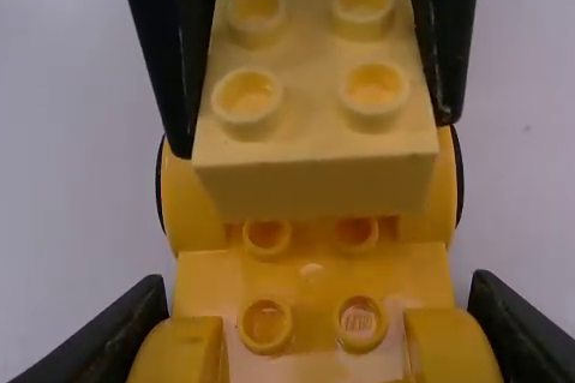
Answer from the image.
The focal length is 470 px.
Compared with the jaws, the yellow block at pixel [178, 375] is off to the left.
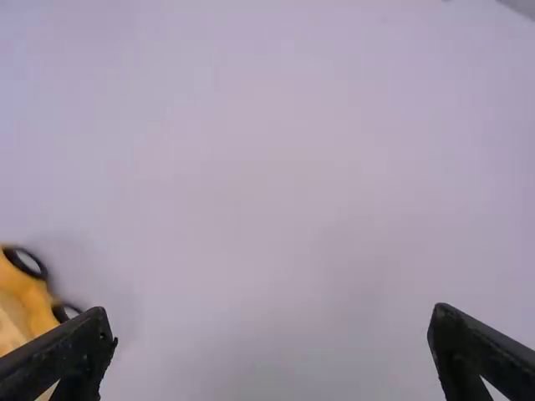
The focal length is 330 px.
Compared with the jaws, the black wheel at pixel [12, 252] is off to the left.
